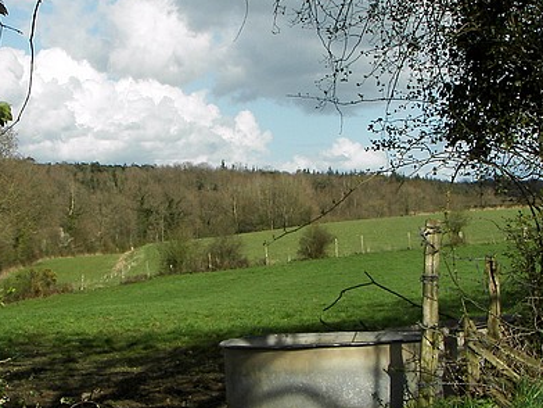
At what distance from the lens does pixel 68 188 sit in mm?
27017

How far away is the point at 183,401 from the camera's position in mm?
10063

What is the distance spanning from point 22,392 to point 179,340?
215 inches

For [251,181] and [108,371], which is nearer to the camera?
[108,371]

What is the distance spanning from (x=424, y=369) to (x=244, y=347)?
61.3 inches

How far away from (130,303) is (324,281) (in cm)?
666

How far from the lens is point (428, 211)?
829 cm

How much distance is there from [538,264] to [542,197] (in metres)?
0.54

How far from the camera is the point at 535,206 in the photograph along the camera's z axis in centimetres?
751

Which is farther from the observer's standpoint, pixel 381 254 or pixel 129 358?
pixel 381 254

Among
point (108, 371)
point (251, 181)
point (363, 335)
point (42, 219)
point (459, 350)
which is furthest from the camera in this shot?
point (251, 181)

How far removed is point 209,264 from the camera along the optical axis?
121 ft

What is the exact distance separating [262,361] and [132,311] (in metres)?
16.1

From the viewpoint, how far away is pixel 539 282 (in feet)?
24.1

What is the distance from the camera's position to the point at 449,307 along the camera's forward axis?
19.1m

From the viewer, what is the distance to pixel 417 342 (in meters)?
7.57

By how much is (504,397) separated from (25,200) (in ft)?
59.0

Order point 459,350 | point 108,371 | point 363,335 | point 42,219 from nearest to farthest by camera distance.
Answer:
point 459,350 < point 363,335 < point 108,371 < point 42,219

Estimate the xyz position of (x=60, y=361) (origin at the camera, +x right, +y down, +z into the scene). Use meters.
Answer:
(-3.24, 2.41, 13.78)

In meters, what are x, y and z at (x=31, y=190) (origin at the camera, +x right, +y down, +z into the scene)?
(-6.13, -0.33, 22.66)

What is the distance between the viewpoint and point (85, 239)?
31568mm

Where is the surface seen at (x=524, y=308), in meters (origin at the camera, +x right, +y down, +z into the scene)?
(2.07, 0.85, 7.64)
